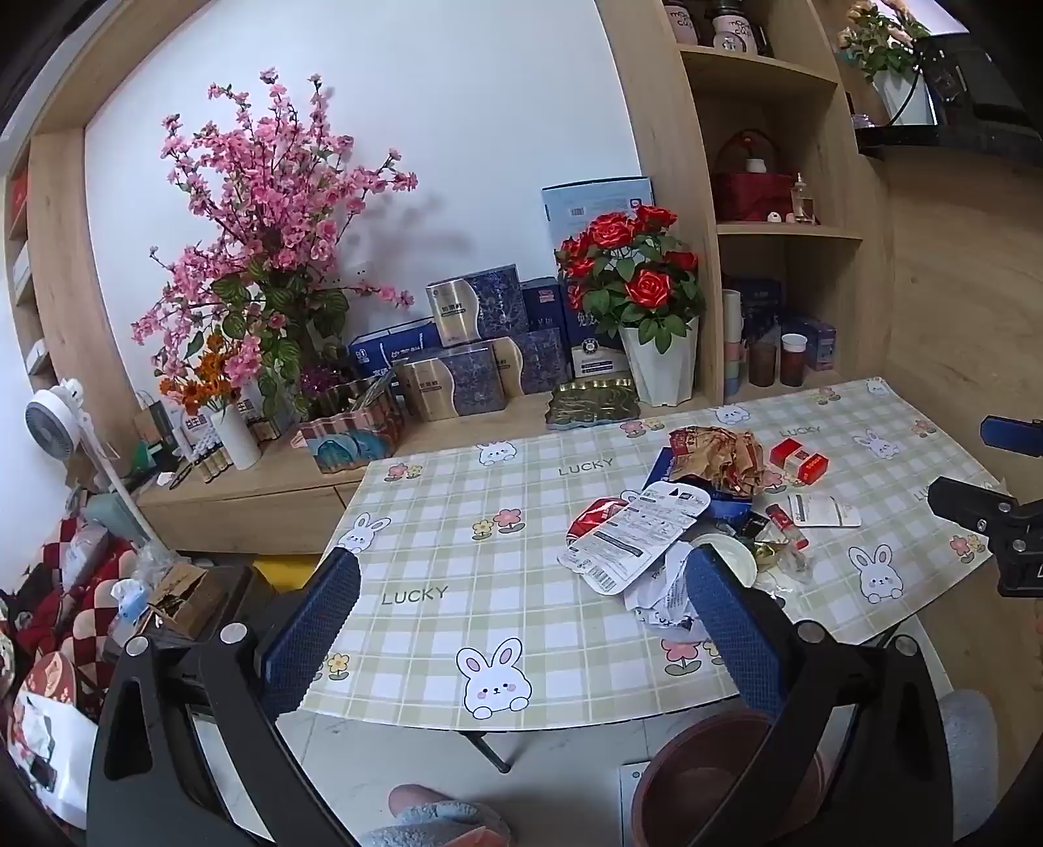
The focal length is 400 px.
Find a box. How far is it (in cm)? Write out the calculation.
Position in the image: (530, 359)
Edge pixels: (498, 370), (565, 355)
Apparent size = sqrt((565 - 498)^2 + (370 - 355)^2) = 69 px
Physical size ≈ 16.9 cm
Distance = focal length * physical size / apparent size = 400 * 16.9 / 69 = 98.0 cm
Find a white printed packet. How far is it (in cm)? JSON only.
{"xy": [613, 554], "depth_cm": 39.7}
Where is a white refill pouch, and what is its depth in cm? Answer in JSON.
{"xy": [809, 510], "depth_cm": 43.7}
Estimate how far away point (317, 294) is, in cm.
92.8
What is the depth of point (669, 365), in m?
0.767
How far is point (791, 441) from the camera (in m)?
0.555
